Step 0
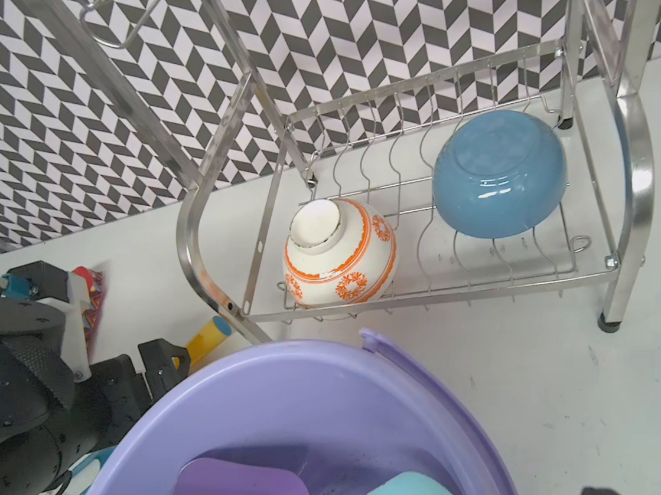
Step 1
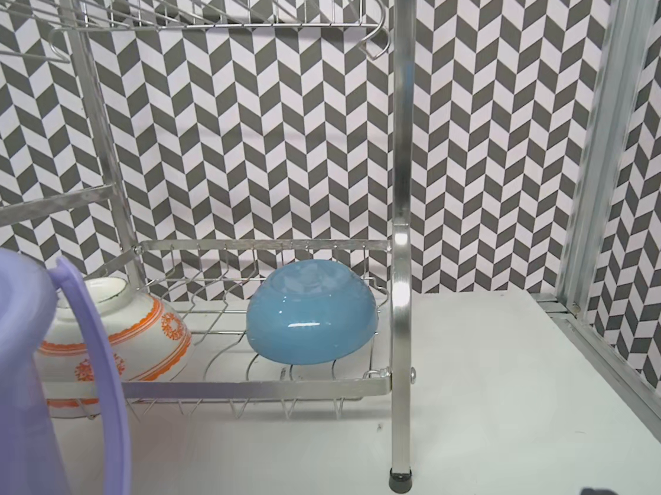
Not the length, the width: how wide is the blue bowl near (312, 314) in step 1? 10.4 cm
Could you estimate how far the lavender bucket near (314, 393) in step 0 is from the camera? Looks like 22.4 cm.
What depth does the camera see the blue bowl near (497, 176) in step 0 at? I'd say 30.8 cm.
